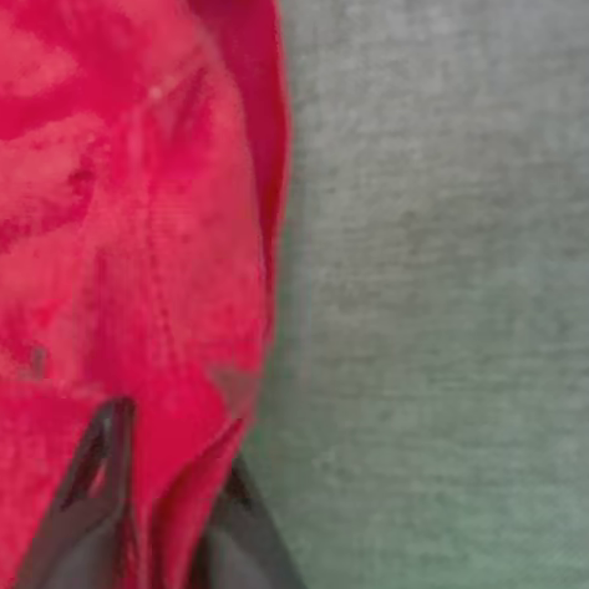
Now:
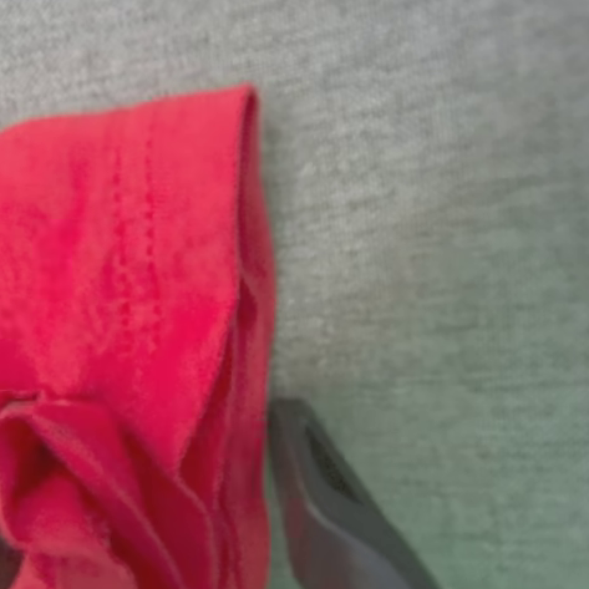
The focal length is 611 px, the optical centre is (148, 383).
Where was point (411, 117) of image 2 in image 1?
[489, 492]
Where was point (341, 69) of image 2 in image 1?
[427, 435]
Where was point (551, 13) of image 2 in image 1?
out of view
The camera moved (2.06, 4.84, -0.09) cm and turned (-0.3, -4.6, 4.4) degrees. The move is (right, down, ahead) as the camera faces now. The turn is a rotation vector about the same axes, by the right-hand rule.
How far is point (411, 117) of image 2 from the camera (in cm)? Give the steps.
Same point in image 1: (489, 492)
Lens distortion: small
With the camera's turn undone = (489, 492) rotated by (0.3, 4.6, -4.4) degrees = (564, 464)
Disparity in y = 464 − 117 = 347 px
Pixels from centre = 464 − 383 = 81 px
Depth = (focal length × move down − pixels from centre × move ahead) ÷ disparity = (611 × 4.84 − 81 × (-0.09)) ÷ 347 = (2957.24 − (-7.29)) ÷ 347 = 2964.53 ÷ 347 = 8.5 cm
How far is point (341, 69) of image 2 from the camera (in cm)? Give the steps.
Same point in image 1: (427, 435)
Lens distortion: small
With the camera's turn undone = (427, 435) rotated by (0.3, 4.6, -4.4) degrees = (492, 410)
Disparity in y = 410 − 69 = 341 px
Pixels from centre = 410 − 383 = 27 px
Depth = (focal length × move down − pixels from centre × move ahead) ÷ disparity = (611 × 4.84 − 27 × (-0.09)) ÷ 341 = (2957.24 − (-2.43)) ÷ 341 = 2959.67 ÷ 341 = 8.7 cm
